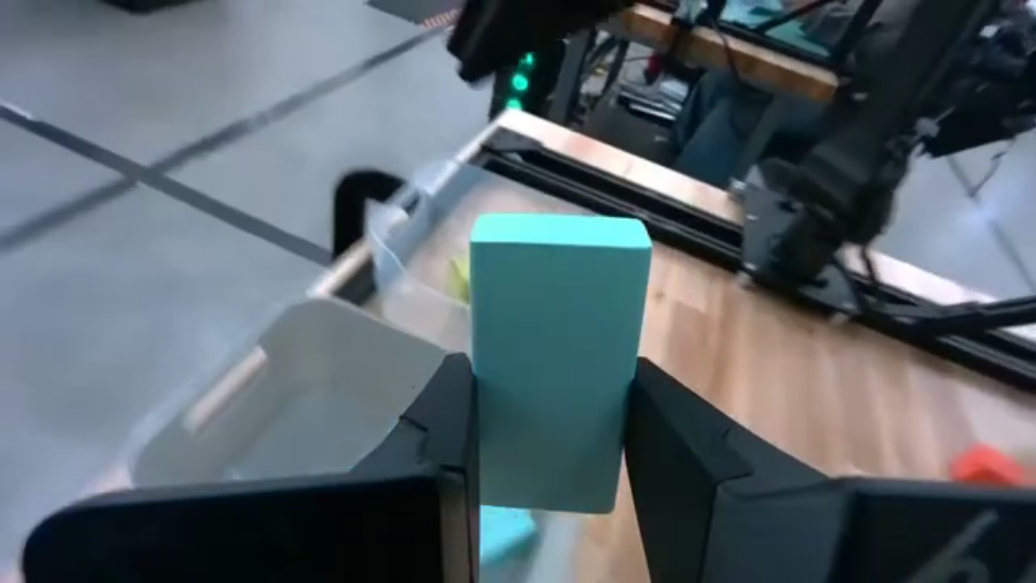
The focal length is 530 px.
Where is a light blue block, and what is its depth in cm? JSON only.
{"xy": [559, 264], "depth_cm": 8.7}
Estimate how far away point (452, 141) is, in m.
2.453
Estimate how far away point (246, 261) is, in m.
1.603
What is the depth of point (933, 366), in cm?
54.3
